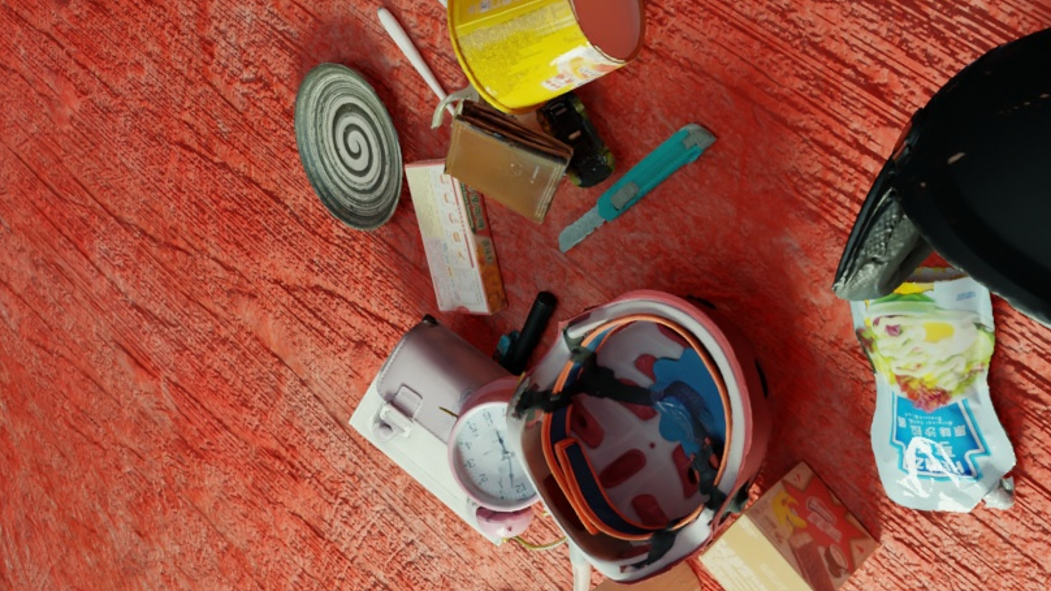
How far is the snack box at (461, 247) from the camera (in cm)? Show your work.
Edge pixels: (436, 160), (476, 314)
Actual size ≈ 15.7 cm
Size in pixels = √((476 − 436)² + (314 − 160)²) = 159 px
Focal length ≈ 1190 px
Depth = focal length × actual size / size in pixels = 1190 × 15.7 / 159 = 117.5 cm
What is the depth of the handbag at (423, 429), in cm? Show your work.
Edge pixels: (358, 405), (515, 534)
Actual size ≈ 19.9 cm
Size in pixels = √((515 − 358)² + (534 − 405)²) = 203 px
Depth = focal length × actual size / size in pixels = 1190 × 19.9 / 203 = 116.7 cm
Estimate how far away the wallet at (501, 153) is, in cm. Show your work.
Edge pixels: (451, 117), (564, 176)
Actual size ≈ 10.8 cm
Size in pixels = √((564 − 451)² + (176 − 117)²) = 127 px
Depth = focal length × actual size / size in pixels = 1190 × 10.8 / 127 = 101.2 cm
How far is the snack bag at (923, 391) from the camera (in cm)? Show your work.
Edge pixels: (920, 269), (957, 512)
Actual size ≈ 18.2 cm
Size in pixels = √((957 − 920)² + (512 − 269)²) = 246 px
Depth = focal length × actual size / size in pixels = 1190 × 18.2 / 246 = 88.0 cm
